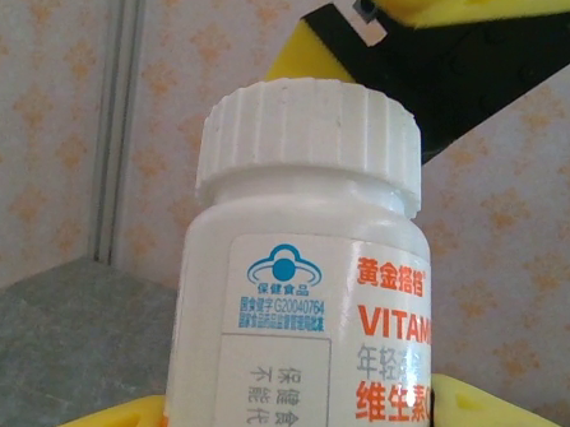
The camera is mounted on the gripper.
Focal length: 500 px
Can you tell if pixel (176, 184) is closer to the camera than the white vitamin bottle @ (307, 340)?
No.

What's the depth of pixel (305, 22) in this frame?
16.0 cm.

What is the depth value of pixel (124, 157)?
75.0 cm.

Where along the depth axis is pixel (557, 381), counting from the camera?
62.9 cm.

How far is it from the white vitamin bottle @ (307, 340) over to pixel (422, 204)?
60.3 cm.

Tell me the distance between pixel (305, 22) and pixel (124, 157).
64.0 cm.

